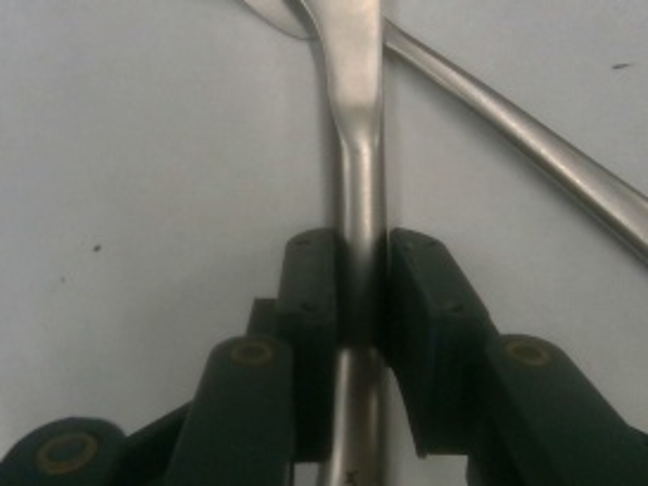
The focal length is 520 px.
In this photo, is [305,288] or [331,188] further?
[331,188]

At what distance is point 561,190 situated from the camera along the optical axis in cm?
10.8

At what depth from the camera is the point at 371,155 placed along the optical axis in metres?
0.096

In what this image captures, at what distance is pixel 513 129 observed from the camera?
10.5 cm

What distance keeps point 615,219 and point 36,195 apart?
0.122 metres

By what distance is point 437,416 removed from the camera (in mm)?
72

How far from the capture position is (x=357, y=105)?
0.093 meters

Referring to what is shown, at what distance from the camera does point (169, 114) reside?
0.107m

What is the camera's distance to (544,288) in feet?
0.362

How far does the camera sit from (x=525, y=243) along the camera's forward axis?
11.0cm

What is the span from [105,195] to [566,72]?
0.100m

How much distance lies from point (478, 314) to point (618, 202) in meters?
0.057

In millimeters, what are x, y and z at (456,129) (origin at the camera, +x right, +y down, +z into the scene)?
(28, -24, 107)

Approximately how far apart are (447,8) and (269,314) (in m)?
0.073

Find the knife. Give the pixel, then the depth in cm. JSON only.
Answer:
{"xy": [347, 22], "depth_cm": 8.8}

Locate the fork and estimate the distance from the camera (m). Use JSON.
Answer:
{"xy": [573, 176], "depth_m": 0.106}

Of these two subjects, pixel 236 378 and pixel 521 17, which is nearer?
pixel 236 378

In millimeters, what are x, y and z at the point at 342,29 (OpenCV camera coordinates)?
(3, -37, 88)
